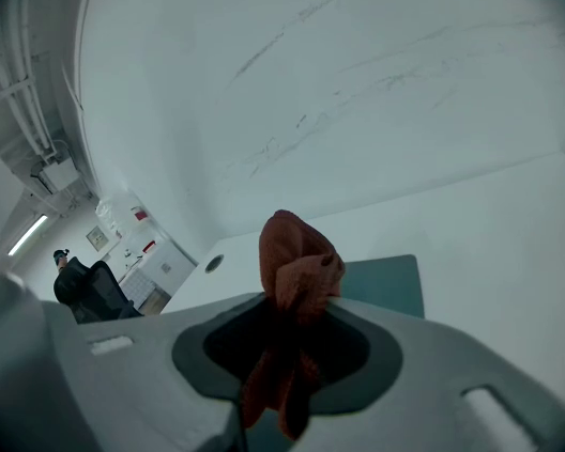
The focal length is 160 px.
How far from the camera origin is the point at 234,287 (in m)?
0.310

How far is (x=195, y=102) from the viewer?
11.20 inches

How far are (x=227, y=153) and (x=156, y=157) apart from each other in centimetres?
38.7

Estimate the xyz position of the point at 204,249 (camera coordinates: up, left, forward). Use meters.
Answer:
(-0.128, 0.412, 0.814)

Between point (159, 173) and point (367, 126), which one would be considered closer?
point (367, 126)

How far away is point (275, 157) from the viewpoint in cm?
30.3

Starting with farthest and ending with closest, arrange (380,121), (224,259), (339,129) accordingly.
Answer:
(224,259), (339,129), (380,121)

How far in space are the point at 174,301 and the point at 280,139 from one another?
50.5 cm

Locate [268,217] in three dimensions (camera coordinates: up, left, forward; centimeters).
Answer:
(2.2, 3.8, 42.3)

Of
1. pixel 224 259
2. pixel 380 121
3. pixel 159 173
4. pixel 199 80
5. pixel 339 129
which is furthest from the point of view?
pixel 159 173

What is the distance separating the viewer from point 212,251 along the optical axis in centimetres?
53.4

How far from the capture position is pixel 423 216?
18.3 centimetres

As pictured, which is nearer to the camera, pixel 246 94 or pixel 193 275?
pixel 246 94

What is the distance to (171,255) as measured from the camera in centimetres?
104.7

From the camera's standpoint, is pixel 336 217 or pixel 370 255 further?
pixel 336 217

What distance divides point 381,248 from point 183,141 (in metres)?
0.523

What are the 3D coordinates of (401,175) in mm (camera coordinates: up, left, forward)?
(80, -194, 221)

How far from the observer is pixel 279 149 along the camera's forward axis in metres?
0.287

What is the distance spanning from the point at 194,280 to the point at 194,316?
17.48 inches

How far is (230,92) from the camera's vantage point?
0.245 meters

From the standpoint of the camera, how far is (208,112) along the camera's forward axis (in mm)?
292

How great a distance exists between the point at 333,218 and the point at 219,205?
0.354 metres

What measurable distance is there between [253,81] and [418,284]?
0.368 meters
